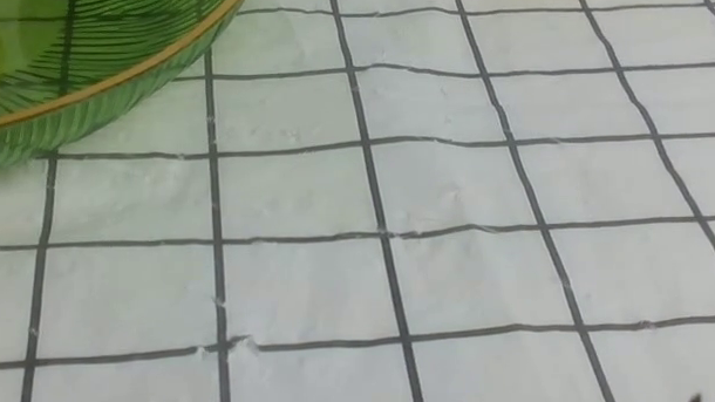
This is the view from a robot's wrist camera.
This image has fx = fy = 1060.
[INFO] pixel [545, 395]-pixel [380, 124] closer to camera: Pixel [545, 395].
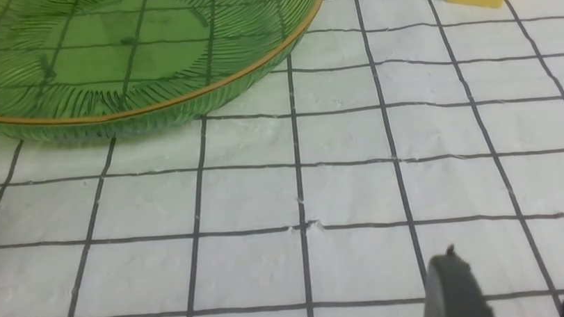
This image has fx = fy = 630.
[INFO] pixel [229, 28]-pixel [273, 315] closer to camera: Pixel [273, 315].
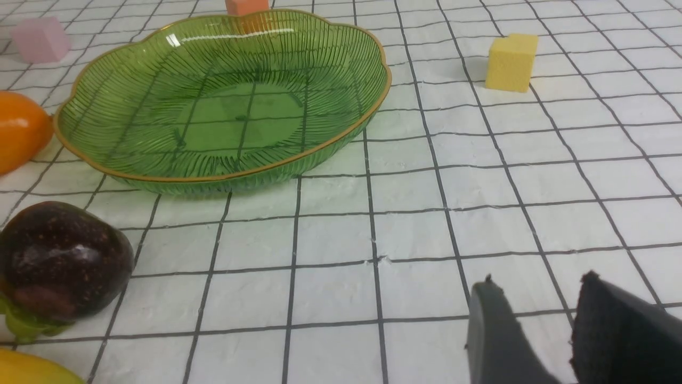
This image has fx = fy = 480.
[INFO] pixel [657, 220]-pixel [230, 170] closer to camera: Pixel [657, 220].
